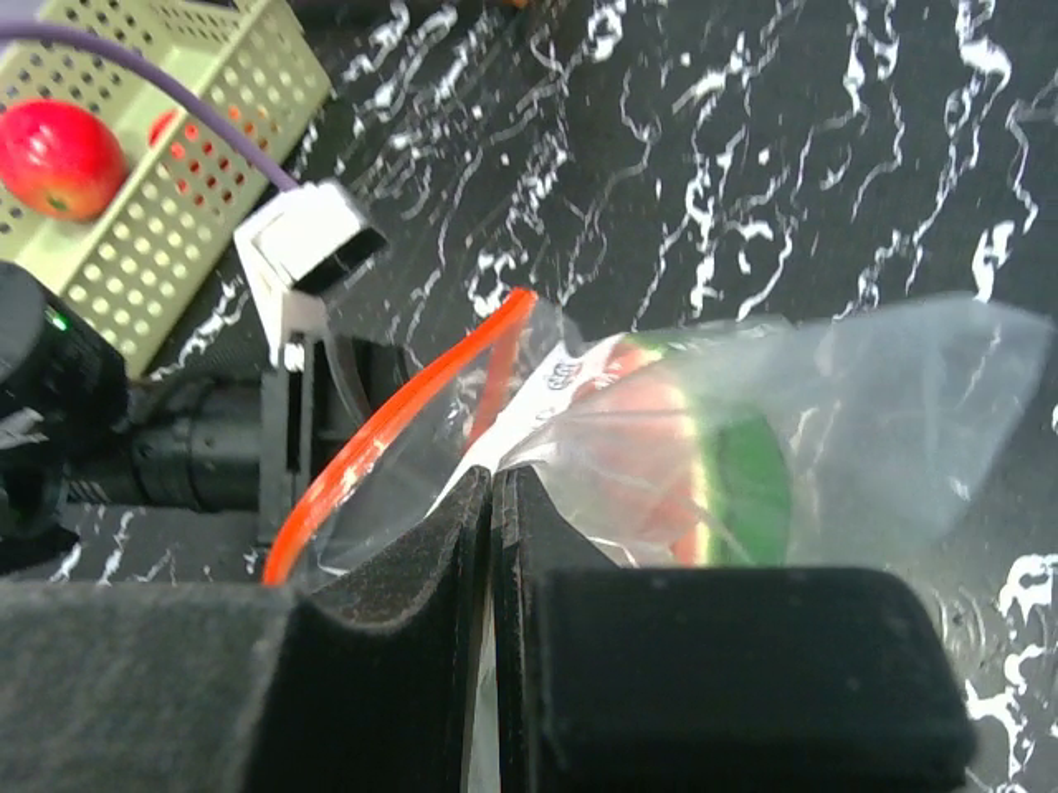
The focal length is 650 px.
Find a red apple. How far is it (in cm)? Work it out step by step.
Pixel: (63, 166)
Opposite edges: (63, 103), (63, 218)
Apparent span = 218 - 103 = 115 px
Real span: about 8.0 cm
Distance = focal length * real span / apparent span = 650 * 8.0 / 115 = 45.2 cm
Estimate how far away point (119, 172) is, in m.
0.48
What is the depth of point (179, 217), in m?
0.41
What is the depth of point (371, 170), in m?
0.44
